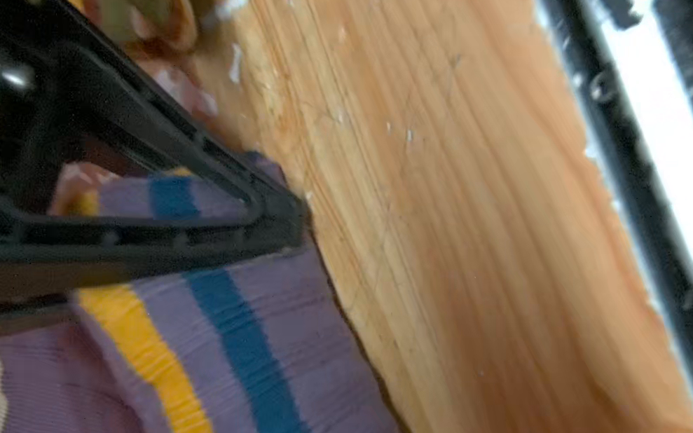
Distance (the point at (582, 71), the point at (209, 190)) (centimeters): 9.1
sensor-to-point at (3, 40) distance (centimeters): 9.9
depth to the point at (389, 179) (centimeters): 12.5
z offset the point at (209, 190) from the point at (582, 71) (centimeters): 2.4
camera-nearest of the point at (179, 336) and the point at (410, 407): point at (179, 336)
camera range to the point at (166, 230) (centimeters): 10.7
